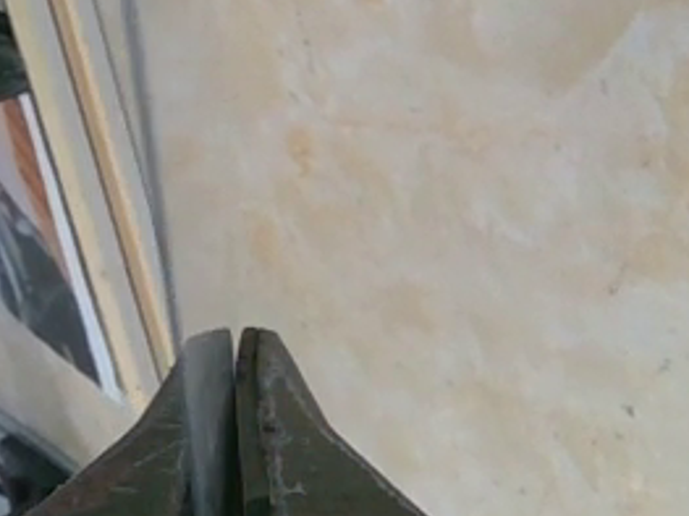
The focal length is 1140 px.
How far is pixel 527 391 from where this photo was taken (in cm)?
26.2

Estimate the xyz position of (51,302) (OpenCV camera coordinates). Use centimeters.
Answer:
(-12.9, 1.9, 49.3)

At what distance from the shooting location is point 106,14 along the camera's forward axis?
341mm

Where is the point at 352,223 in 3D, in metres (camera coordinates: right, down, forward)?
(0.002, -0.009, 0.288)

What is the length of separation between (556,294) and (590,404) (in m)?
0.026

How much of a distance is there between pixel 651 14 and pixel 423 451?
15.8 cm

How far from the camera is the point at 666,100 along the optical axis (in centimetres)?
19.3

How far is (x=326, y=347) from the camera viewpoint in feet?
1.075

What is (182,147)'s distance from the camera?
0.343 metres

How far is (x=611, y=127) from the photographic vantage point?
0.205m

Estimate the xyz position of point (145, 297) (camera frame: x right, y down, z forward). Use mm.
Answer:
(-73, 14, 411)

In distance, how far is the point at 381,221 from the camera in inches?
10.86

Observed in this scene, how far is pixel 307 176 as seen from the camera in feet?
0.965

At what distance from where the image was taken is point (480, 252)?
252mm

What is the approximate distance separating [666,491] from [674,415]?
0.021 meters

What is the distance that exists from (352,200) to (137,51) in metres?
0.097

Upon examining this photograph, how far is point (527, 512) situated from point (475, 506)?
0.022 meters

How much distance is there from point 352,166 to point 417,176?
0.024 meters
